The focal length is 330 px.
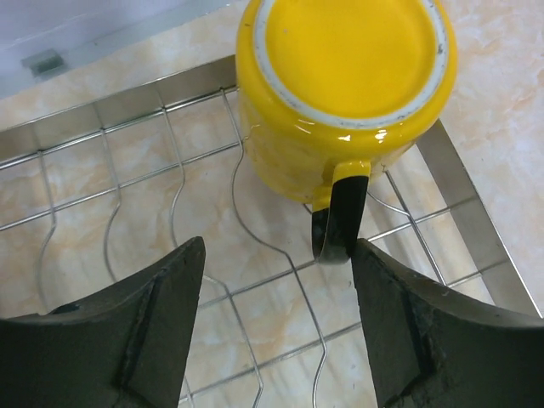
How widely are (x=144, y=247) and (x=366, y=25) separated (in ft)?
0.642

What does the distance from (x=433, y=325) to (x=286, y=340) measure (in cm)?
16.8

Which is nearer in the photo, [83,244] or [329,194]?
[329,194]

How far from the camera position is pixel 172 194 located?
24.3 cm

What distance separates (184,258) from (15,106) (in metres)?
0.240

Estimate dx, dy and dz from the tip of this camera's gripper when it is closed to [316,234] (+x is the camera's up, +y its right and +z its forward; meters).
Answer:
(0.005, 0.018, 0.011)

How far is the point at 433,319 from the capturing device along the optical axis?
0.232 feet

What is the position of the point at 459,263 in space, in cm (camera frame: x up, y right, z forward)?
(-4.2, 13.1, 23.6)

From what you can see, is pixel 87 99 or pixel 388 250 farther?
pixel 87 99

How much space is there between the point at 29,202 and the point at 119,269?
0.278 ft

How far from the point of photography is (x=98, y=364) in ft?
0.208

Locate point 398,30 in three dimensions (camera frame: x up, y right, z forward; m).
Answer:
(0.061, 0.043, 0.116)

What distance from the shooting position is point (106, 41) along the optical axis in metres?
0.288

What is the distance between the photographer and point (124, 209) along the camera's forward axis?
0.240 m

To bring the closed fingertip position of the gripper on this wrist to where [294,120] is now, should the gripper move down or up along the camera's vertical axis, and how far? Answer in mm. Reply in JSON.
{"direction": "up", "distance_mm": 47}

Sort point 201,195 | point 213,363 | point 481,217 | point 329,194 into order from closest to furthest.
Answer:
point 329,194
point 481,217
point 213,363
point 201,195

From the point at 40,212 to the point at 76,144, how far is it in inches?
2.20

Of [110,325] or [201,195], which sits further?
[201,195]

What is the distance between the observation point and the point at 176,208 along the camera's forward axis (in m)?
0.240

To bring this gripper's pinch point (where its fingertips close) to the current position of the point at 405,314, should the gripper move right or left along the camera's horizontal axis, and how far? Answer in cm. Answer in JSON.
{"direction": "right", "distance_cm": 3.3}

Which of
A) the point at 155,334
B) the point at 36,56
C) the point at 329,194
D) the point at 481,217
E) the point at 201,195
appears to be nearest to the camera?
the point at 155,334

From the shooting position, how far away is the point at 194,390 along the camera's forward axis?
0.215 m

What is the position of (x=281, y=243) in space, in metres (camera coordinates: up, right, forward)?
(-0.028, 0.004, 0.237)

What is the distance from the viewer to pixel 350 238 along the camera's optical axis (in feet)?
0.440

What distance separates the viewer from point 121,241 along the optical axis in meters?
0.235

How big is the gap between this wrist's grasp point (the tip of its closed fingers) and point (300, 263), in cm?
8.9

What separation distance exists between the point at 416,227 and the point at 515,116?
0.411ft
